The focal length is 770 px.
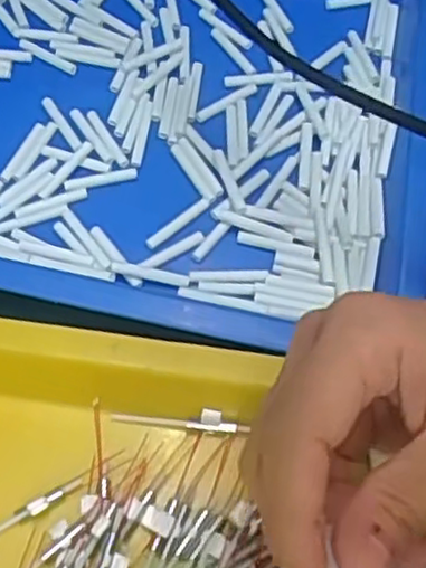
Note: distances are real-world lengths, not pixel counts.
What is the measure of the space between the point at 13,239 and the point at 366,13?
0.757ft

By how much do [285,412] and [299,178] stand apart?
200 millimetres

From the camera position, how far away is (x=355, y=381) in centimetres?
20.3

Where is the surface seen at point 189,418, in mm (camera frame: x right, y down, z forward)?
(-10, 55, 327)

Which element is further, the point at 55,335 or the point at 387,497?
the point at 55,335

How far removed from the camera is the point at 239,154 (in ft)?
1.257

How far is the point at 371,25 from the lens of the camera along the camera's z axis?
1.375ft

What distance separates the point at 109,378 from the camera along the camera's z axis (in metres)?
0.315

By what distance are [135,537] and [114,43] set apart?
0.250m

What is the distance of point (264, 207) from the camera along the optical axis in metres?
0.370

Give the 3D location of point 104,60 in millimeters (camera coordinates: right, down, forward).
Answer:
(-58, -121, 405)

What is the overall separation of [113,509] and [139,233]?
125 mm

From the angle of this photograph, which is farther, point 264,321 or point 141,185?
point 141,185

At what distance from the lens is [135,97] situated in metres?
0.392

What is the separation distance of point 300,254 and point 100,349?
106 mm

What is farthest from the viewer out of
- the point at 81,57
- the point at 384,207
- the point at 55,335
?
the point at 81,57

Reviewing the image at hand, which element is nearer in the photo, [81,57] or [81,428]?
[81,428]

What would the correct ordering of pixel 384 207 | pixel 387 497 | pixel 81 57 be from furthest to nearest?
pixel 81 57 > pixel 384 207 > pixel 387 497

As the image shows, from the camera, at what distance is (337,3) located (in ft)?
1.412

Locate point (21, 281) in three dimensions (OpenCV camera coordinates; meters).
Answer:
(-0.081, -0.001, 0.324)

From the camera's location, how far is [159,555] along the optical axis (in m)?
0.303

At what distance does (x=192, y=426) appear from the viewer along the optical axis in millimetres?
327

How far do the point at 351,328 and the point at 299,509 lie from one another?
0.048 m
